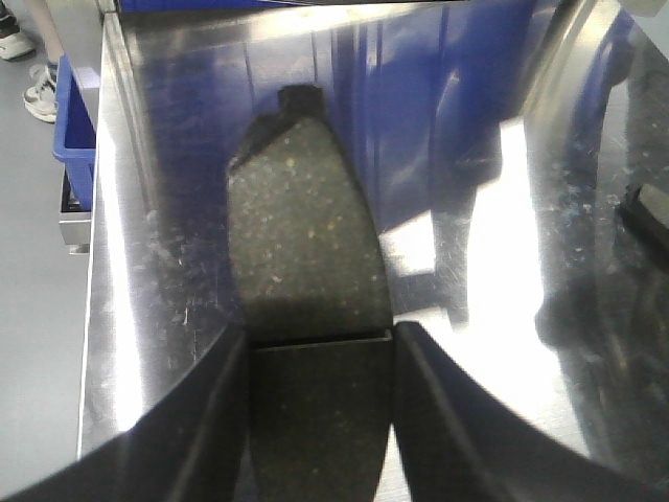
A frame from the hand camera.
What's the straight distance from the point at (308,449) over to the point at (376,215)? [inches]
12.2

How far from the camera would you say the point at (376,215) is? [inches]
16.6

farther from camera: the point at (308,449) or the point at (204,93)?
point at (204,93)

